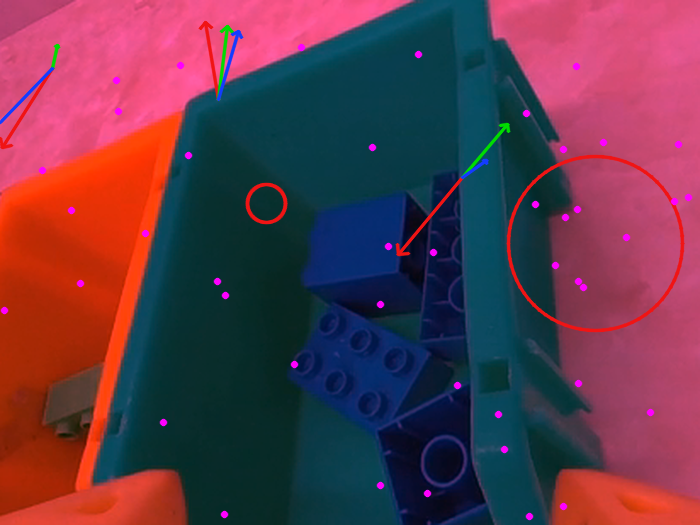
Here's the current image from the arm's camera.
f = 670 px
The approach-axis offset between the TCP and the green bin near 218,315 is 5.0in.
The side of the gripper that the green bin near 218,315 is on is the left.
